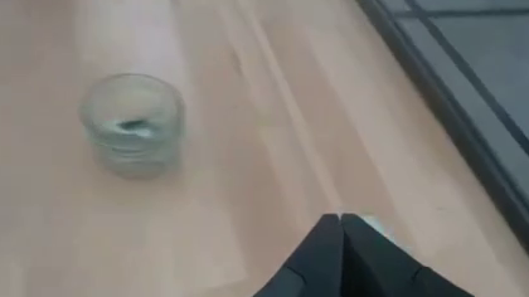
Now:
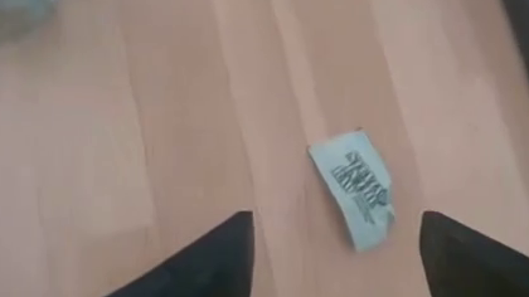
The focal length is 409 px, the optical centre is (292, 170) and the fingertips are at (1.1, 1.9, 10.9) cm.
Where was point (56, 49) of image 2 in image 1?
[178, 182]
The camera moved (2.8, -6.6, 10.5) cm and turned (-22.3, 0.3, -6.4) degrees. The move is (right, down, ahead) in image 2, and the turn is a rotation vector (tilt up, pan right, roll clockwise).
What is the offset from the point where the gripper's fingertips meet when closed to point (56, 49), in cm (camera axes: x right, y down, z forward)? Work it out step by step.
In image 1: (178, 182)
Lens distortion: small
Without the rotation = (178, 182) rotated by (22.3, -0.3, 6.4) degrees = (176, 2)
Disparity in x = 176 - 56 = 120 px
Pixels from centre = 176 - 292 = -116 px
Depth = (focal length * move right - pixels from centre * move ahead) / disparity = (409 * 2.8 - (-116) * 10.5) / 120 = (1145.2 - (-1218)) / 120 = 2363.2 / 120 = 19.7 cm
Right of the camera ~ -11.5 cm
Down from the camera ~ -5.9 cm
Offset = (right, down, depth) - fingertips = (-11.5, -5.9, 19.7) - (1.1, 1.9, 10.9) = (-12.6, -7.8, 8.8) cm
Would the fingertips close on that exact spot? no
